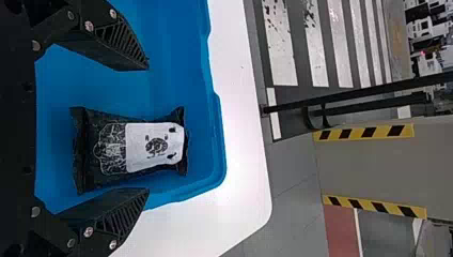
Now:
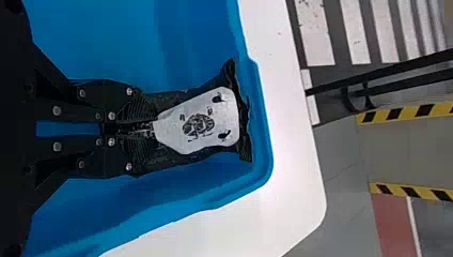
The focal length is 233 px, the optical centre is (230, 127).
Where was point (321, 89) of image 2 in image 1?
[283, 107]
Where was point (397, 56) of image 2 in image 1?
[352, 82]
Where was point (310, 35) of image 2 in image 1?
[277, 57]
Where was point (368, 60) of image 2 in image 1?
[326, 84]
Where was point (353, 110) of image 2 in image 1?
[311, 128]
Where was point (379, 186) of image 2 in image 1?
[330, 198]
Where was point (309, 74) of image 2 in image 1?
[274, 92]
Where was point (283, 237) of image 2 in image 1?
[234, 230]
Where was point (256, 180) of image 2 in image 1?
[213, 181]
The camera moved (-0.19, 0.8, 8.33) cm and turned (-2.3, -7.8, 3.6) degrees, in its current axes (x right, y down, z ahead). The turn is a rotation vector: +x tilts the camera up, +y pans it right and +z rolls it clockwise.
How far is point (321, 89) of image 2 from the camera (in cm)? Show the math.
Match in image 1: (283, 107)
Lens distortion: small
Corrected for the turn = (283, 107) rotated by (2.3, 7.8, -3.6) degrees = (316, 92)
Disparity in x = 316 - 321 = -5 px, too small to triangulate
Estimated depth ≈ 145.9 cm
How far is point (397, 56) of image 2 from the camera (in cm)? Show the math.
Match in image 1: (352, 82)
Lens distortion: small
Corrected for the turn = (352, 82) rotated by (2.3, 7.8, -3.6) degrees = (393, 58)
Disparity in x = 393 - 397 = -4 px, too small to triangulate
Estimated depth ≈ 289.6 cm
